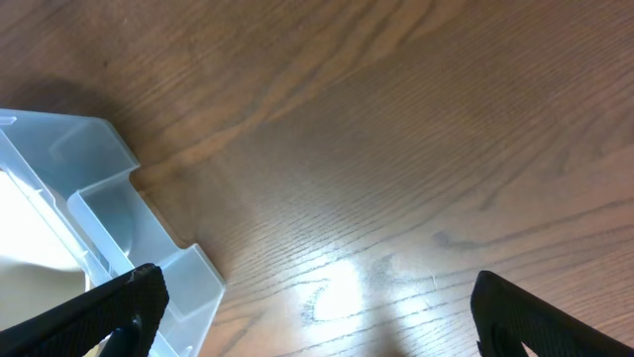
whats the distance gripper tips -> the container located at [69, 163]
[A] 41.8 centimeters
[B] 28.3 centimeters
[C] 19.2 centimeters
B
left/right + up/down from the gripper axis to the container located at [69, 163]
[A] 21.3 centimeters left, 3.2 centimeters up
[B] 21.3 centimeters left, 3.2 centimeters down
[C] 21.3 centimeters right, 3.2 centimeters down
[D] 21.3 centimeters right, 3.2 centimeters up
B
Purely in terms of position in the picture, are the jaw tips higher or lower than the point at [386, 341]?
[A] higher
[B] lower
A
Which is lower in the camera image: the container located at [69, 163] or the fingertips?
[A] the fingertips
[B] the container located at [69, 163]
A
